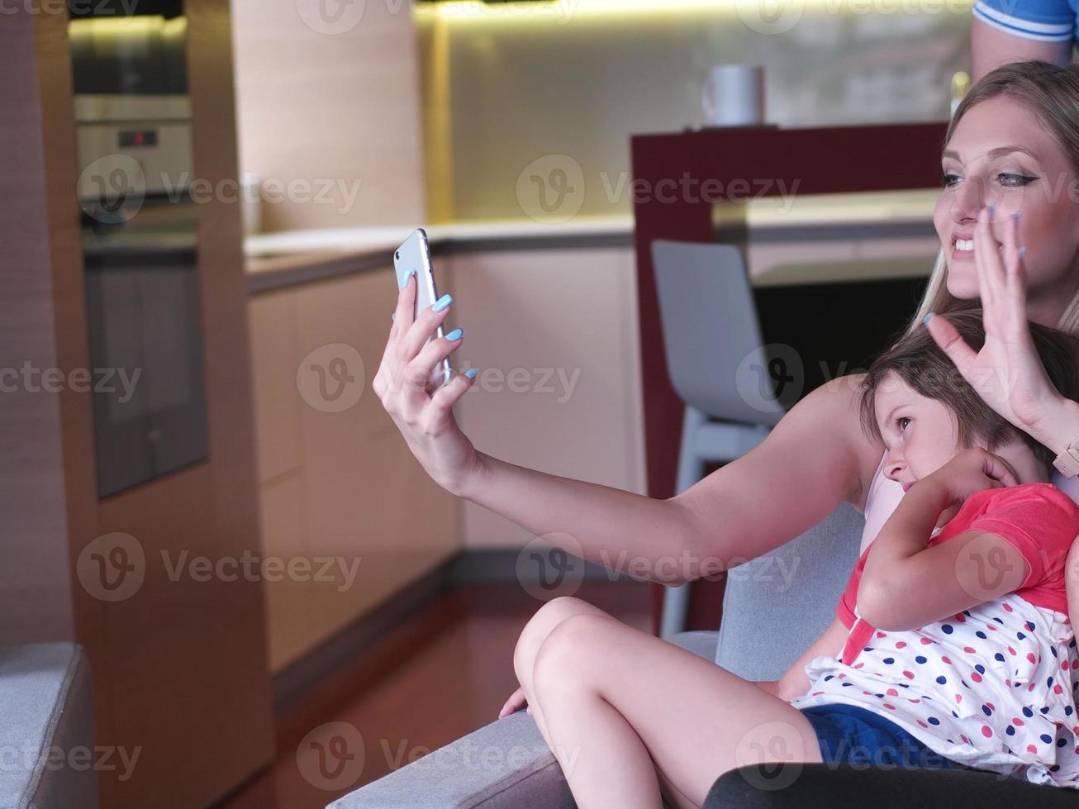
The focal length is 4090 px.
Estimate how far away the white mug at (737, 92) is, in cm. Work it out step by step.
Endpoints: (734, 64), (734, 127)
Real size ≈ 9.0 cm
Size in the image = 127 - 64 = 63 px
Distance from the camera = focal length · real size / size in the image = 4090 · 9.0 / 63 = 584.3 cm
